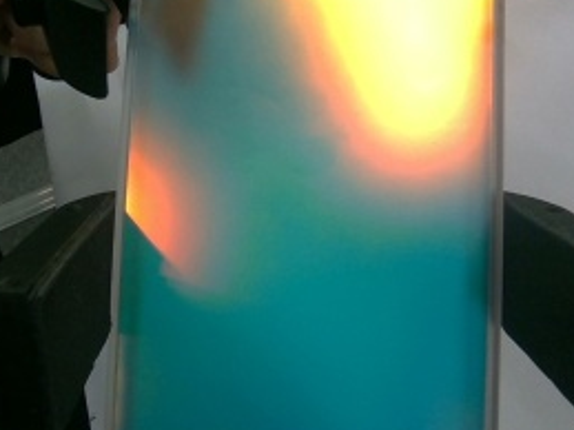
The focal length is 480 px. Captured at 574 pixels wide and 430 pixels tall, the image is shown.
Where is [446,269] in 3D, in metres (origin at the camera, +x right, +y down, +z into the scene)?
(0.027, 0.009, 0.083)

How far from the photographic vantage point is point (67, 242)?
7.0 centimetres

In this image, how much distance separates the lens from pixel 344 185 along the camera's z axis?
0.270 ft

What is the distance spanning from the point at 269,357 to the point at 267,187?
0.029m

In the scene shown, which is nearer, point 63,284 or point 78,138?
point 63,284

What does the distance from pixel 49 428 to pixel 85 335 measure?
0.014 meters

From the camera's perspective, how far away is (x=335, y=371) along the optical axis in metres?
0.082

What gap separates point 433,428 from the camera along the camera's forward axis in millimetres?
82

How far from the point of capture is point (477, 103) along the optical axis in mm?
83

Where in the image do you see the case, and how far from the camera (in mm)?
[311,207], 82 mm

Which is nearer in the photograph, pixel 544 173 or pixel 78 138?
pixel 544 173

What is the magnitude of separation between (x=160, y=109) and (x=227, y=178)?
0.017 metres

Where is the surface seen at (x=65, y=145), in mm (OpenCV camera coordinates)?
(-181, -57, 381)

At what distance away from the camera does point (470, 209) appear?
83mm

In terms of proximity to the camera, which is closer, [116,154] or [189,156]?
[189,156]

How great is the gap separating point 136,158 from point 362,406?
0.057 meters

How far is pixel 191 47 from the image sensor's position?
0.083 meters

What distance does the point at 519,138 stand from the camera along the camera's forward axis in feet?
1.042
